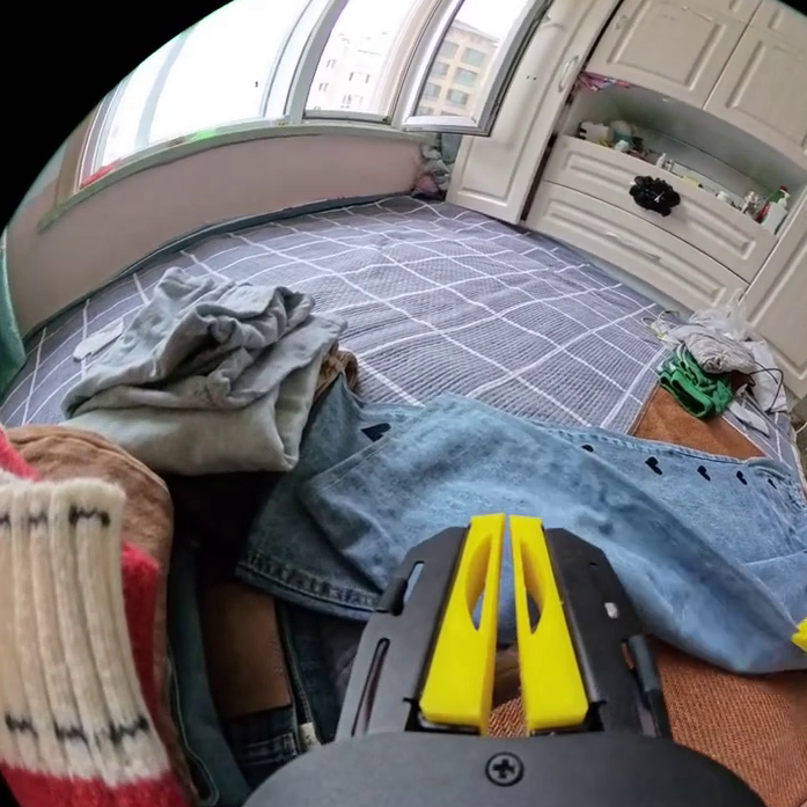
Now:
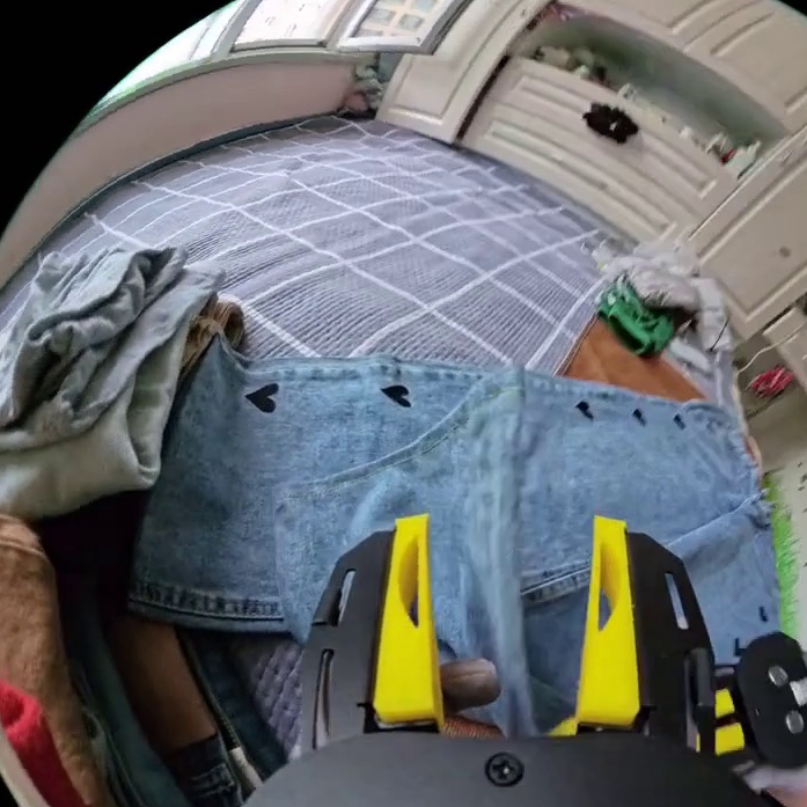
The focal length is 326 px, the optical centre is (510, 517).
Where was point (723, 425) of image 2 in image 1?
[783, 480]
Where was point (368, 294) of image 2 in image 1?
[462, 359]
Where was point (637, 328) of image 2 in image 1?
[697, 392]
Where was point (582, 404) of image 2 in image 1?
[651, 460]
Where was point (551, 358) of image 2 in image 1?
[622, 420]
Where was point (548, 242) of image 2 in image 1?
[611, 317]
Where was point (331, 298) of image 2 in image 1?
[431, 360]
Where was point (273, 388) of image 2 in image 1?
[385, 426]
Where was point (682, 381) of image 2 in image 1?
[743, 440]
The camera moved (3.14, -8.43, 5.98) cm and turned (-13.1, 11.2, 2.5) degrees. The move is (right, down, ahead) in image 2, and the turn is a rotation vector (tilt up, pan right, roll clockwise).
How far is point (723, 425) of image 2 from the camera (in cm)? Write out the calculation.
In image 1: (783, 480)
Lens distortion: too large to triangulate
Depth by eye ≈ 127.0 cm
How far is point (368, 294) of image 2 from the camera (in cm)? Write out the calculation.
In image 1: (462, 359)
Lens distortion: too large to triangulate
Depth by eye ≈ 66.2 cm
